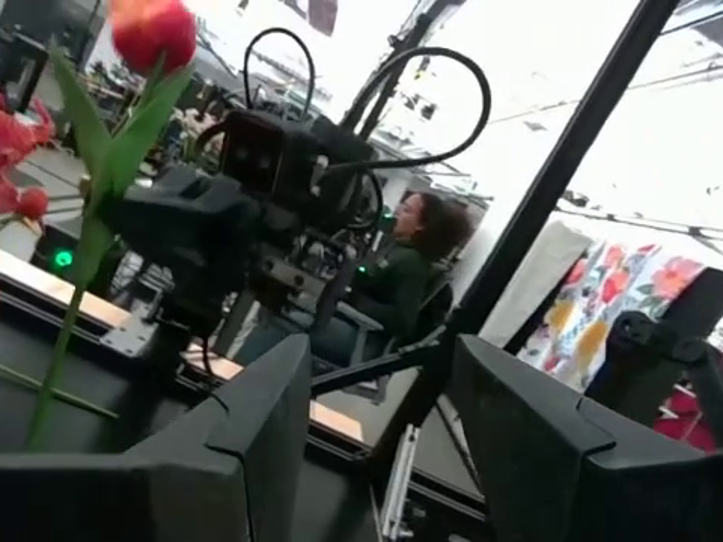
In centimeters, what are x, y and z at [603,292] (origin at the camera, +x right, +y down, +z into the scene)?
(158.6, 14.4, 325.9)

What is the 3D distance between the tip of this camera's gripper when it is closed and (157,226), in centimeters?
17.1

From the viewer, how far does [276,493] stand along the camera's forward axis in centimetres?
7.1

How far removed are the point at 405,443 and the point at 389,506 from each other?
9.0 centimetres

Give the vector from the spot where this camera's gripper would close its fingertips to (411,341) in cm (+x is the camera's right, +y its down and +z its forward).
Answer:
(23.5, 31.9, 226.6)

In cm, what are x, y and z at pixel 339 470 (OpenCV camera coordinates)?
(-3.3, 29.5, 71.8)

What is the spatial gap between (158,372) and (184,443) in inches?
27.08

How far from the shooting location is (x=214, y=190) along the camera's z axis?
278 mm

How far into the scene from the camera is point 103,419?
55.3cm

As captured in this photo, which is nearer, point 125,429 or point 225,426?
point 225,426

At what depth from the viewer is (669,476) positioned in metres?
0.048

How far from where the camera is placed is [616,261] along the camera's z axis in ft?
11.058

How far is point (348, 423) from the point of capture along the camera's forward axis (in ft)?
2.765

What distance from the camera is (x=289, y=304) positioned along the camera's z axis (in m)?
0.283

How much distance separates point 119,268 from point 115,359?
73.46 inches

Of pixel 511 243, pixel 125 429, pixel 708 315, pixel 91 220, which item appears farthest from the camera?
pixel 708 315

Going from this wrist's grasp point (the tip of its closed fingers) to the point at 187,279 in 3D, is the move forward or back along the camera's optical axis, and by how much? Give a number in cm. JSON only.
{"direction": "forward", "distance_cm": 15.3}

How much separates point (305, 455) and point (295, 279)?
1.639ft

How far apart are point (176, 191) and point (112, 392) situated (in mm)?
453

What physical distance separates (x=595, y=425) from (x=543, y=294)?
3.867 meters

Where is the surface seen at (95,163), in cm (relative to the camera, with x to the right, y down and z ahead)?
(-11.3, -4.6, 20.2)

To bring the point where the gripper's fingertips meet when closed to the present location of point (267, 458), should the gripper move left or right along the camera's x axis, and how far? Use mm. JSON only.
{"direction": "left", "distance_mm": 19}

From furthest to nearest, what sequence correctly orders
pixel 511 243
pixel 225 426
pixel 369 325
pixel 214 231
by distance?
pixel 369 325 → pixel 511 243 → pixel 214 231 → pixel 225 426

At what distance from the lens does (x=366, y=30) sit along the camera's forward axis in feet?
15.223

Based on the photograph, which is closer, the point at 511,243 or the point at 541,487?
the point at 541,487

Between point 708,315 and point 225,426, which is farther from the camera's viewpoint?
point 708,315

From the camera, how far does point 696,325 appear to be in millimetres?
2835
